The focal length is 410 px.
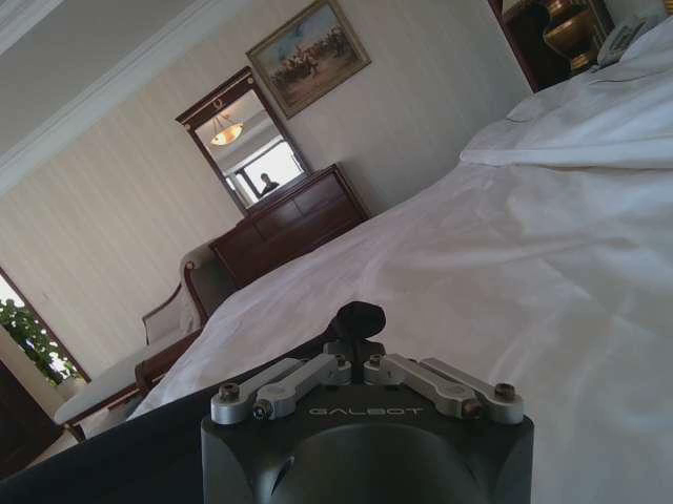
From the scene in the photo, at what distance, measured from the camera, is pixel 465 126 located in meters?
3.276

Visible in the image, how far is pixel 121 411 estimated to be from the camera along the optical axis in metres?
3.787

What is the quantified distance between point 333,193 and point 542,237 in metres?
2.533

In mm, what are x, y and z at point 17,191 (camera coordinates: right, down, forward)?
(-2898, -595, 3768)

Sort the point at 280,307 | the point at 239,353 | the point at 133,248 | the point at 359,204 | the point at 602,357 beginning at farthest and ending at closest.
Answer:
1. the point at 133,248
2. the point at 359,204
3. the point at 280,307
4. the point at 239,353
5. the point at 602,357

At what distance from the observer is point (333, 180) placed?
3.007 metres

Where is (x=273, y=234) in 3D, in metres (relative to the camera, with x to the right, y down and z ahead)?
(-0.438, -0.161, 3.150)

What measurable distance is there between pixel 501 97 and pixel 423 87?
60.8 centimetres

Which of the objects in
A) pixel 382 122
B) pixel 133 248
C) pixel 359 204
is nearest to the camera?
pixel 359 204

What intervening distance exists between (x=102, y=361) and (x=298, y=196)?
2774 mm

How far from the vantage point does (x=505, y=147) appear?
1043 millimetres

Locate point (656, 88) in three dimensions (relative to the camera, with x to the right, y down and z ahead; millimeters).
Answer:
(422, -217, 529)

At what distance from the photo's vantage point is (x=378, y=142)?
3.373m

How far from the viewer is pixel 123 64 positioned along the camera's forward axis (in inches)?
130.51

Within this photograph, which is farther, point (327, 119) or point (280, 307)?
point (327, 119)

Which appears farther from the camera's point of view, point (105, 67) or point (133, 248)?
point (133, 248)

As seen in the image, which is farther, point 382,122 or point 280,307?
point 382,122

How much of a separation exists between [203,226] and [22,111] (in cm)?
158.6

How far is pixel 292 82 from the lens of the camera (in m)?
3.308

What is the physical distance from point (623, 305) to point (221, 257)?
10.153 feet

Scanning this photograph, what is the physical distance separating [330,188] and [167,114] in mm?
1614

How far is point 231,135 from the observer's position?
3.437m

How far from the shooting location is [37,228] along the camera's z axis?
3840 millimetres
